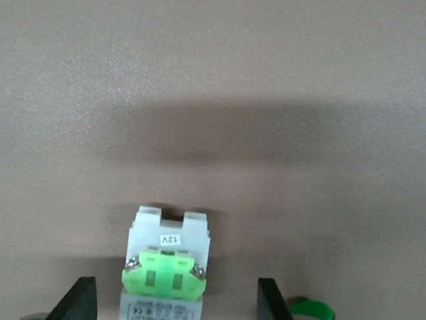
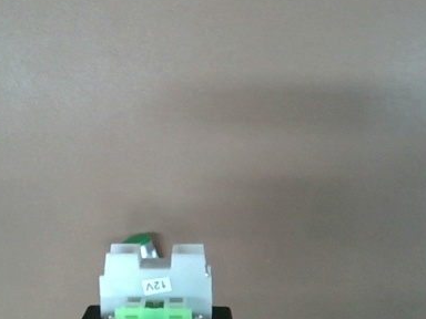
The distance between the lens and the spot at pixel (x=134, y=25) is 0.317 m.
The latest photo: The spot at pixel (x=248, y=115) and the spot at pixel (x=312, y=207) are 0.090 m apart.
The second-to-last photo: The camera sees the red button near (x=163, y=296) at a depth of 0.144 m.
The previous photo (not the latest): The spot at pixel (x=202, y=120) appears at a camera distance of 0.164 m.
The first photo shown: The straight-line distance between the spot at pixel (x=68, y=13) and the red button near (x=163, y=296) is 0.137 m.
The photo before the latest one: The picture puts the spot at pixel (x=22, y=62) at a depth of 0.156 m.
